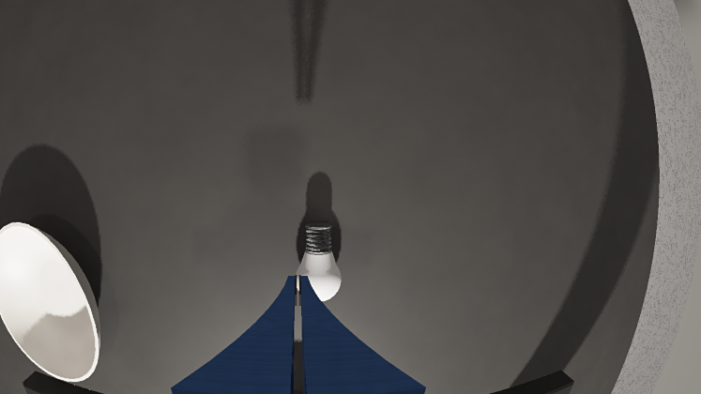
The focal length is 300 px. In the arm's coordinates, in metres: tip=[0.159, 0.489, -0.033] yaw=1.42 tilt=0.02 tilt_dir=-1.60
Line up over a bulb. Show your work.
Bulb: pixel (320, 262)
Spot straight below the gripper: (299, 246)
Offset right in the image ≈ 0.014 m
Offset up in the image ≈ -0.003 m
Image right, in the arm's axes = (cos(yaw), sin(yaw)) = (cos(1.42), sin(1.42)) = (0.150, 0.989)
Image up, in the arm's axes = (-sin(yaw), cos(yaw)) = (-0.989, 0.150)
Move = offset right · image right + offset up · image up = 0.014 · (0.150, 0.989) + (-0.003) · (-0.989, 0.150) = (0.005, 0.013) m
New position = tip + move = (0.159, 0.489) + (0.005, 0.013) = (0.164, 0.502) m
Length of the move = √(0.005² + 0.013²) = 0.014 m
Already lined up (within 0.02 m)? 0.014 < 0.02, so yes
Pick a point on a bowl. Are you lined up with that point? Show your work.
Bowl: pixel (45, 301)
Spot straight below the gripper: (299, 246)
Offset right in the image ≈ -0.250 m
Offset up in the image ≈ -0.061 m
Image right, in the arm's axes = (cos(yaw), sin(yaw)) = (cos(1.42), sin(1.42)) = (0.150, 0.989)
Image up, in the arm's axes = (-sin(yaw), cos(yaw)) = (-0.989, 0.150)
Move = offset right · image right + offset up · image up = -0.250 · (0.150, 0.989) + (-0.061) · (-0.989, 0.150) = (0.023, -0.256) m
New position = tip + move = (0.159, 0.489) + (0.023, -0.256) = (0.182, 0.233) m
Length of the move = √(0.023² + (-0.256)²) = 0.257 m
Lined up (within 0.02 m)? 0.257 ≥ 0.02, so no
